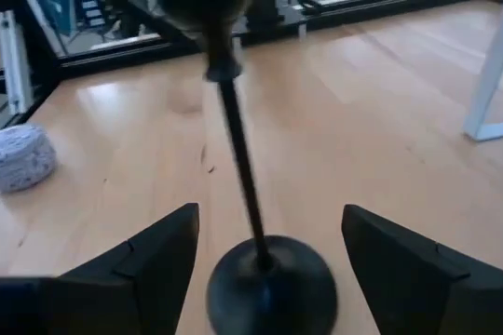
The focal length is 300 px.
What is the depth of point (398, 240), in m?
0.075
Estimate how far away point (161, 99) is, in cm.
37.8
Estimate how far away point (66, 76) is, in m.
0.489
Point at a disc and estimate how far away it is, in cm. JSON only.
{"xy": [278, 301], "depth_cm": 14.5}
